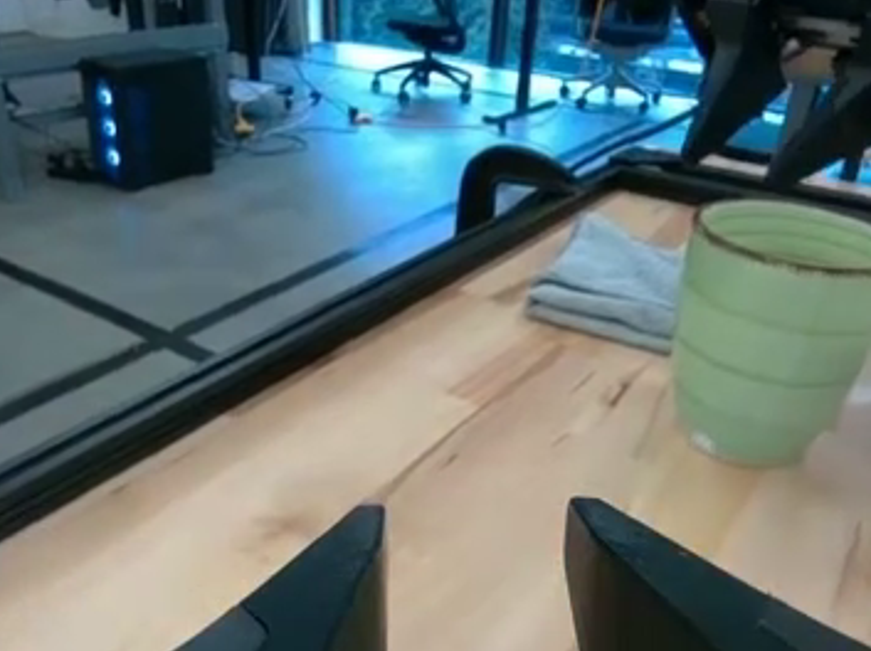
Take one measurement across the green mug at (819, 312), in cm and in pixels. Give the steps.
Actual size: about 11.2 cm
Endpoints: (804, 453), (830, 213)
Apparent size = sqrt((830 - 804)^2 + (453 - 213)^2) = 241 px
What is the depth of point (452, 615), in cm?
28.8
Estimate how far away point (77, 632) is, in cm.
27.4
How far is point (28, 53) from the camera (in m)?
3.107
